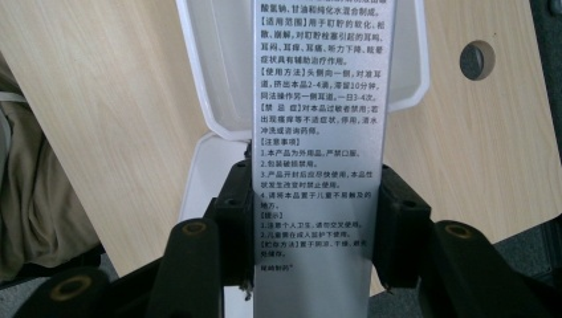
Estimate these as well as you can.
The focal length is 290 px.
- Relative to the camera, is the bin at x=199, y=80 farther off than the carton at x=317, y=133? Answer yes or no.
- Yes.
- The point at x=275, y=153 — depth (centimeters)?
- About 8.0 cm.
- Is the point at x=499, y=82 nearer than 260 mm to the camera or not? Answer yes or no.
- No.
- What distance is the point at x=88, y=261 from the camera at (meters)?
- About 0.516 m.
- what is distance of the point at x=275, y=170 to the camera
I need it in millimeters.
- About 81 mm.
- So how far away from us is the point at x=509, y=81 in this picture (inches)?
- About 14.6 in.
